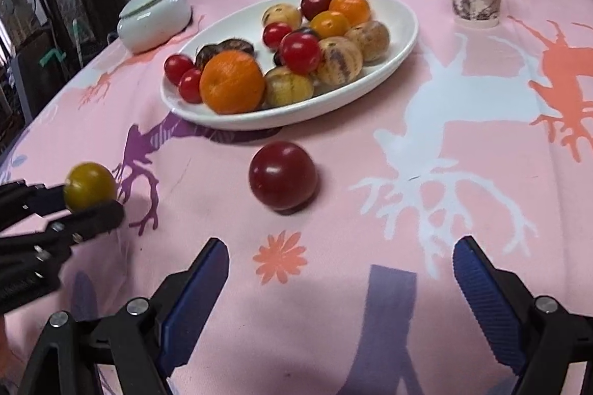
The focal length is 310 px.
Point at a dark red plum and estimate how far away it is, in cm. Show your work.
Location: (283, 175)
Endpoints: (257, 151), (309, 202)
Size in the image = √((309 - 257)² + (202 - 151)²) = 73 px
Physical size ≈ 4.2 cm
Distance = focal length × physical size / size in the image = 310 × 4.2 / 73 = 17.8 cm
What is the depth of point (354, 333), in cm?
12.9
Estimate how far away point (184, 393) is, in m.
0.112
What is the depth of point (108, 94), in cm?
34.6
